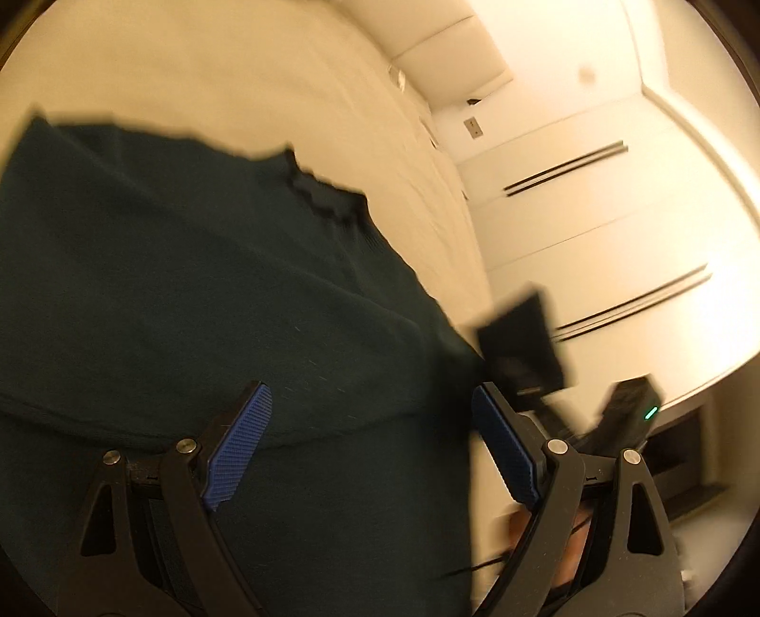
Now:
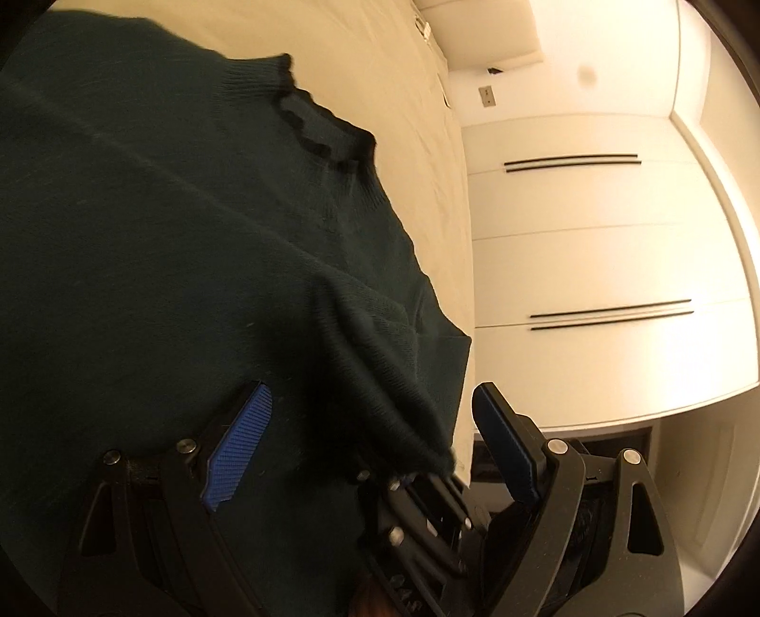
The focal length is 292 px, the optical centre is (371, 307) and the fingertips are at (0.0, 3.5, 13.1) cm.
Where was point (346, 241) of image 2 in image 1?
[358, 274]
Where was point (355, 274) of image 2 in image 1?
[369, 297]
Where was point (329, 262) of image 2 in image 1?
[346, 289]
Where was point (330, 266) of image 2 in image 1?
[347, 291]
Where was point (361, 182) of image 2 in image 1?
[362, 231]
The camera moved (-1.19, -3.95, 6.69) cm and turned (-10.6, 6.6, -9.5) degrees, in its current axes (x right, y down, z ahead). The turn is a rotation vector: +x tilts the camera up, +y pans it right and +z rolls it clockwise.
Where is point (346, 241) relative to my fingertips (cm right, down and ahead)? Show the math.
In image 1: (358, 274)
Lens distortion: small
With the camera's turn undone = (358, 274) rotated by (10.6, -6.6, 9.5) degrees = (333, 212)
Disparity in y = 212 − 241 = -29 px
Pixels from centre = 212 − 307 = -95 px
Depth = (focal length × move down − pixels from centre × move ahead) / disparity = (292 × (-3.95) − (-95) × 6.69) / (-29) = (-1153.4 − (-635.55)) / (-29) = -517.85 / (-29) = 17.9 cm
Right of the camera = (x − centre x) × depth / focal length = (346 − 371) × 17.9 / 292 = -1.5 cm
Down from the camera = (y − centre y) × depth / focal length = (241 − 307) × 17.9 / 292 = -4.0 cm
Offset = (right, down, depth) − fingertips = (-1.5, -4.0, 17.9) − (0.0, 3.5, 13.1) = (-1.5, -7.5, 4.8) cm
Between the fingers? no
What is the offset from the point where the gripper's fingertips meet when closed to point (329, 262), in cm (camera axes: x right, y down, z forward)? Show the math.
In image 1: (346, 289)
Lens distortion: small
With the camera's turn undone = (346, 289) rotated by (10.6, -6.6, 9.5) degrees = (318, 226)
Disparity in y = 226 − 262 = -36 px
Pixels from centre = 226 − 307 = -81 px
Depth = (focal length × move down − pixels from centre × move ahead) / disparity = (292 × (-3.95) − (-81) × 6.69) / (-36) = (-1153.4 − (-541.89)) / (-36) = -611.51 / (-36) = 17.0 cm
Right of the camera = (x − centre x) × depth / focal length = (329 − 371) × 17.0 / 292 = -2.4 cm
Down from the camera = (y − centre y) × depth / focal length = (262 − 307) × 17.0 / 292 = -2.6 cm
Offset = (right, down, depth) − fingertips = (-2.4, -2.6, 17.0) − (0.0, 3.5, 13.1) = (-2.4, -6.1, 3.9) cm
Between the fingers? no
